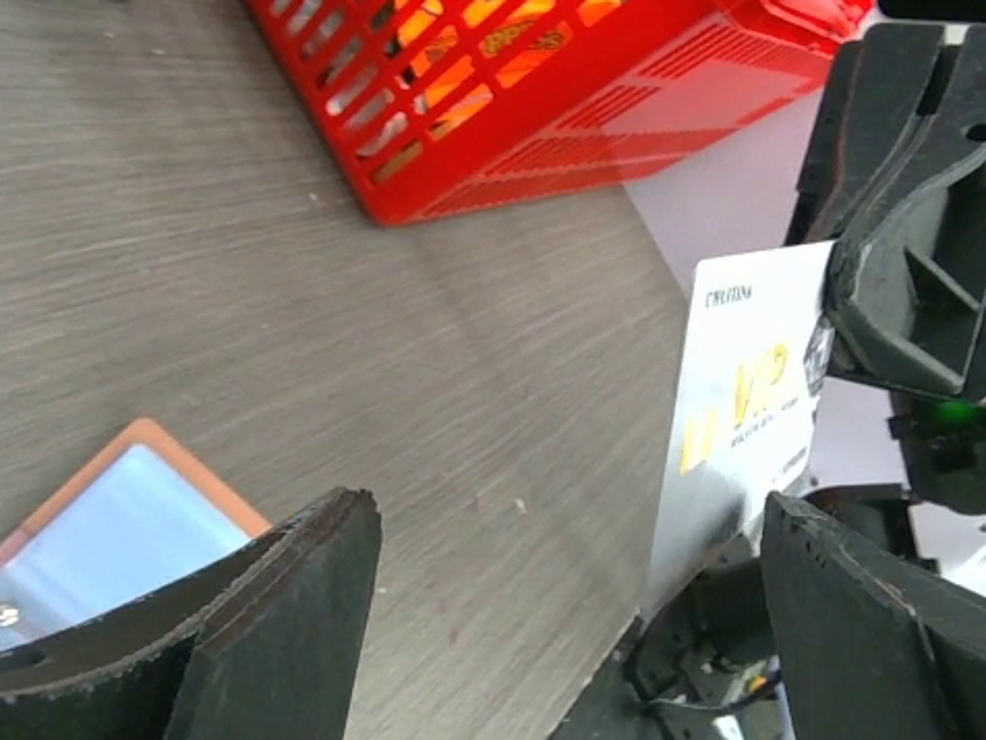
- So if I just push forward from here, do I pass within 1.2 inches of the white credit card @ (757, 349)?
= nope
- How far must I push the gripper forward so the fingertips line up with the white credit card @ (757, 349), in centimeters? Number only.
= 2
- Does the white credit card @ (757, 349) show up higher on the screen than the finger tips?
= yep
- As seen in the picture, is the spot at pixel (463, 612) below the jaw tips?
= yep
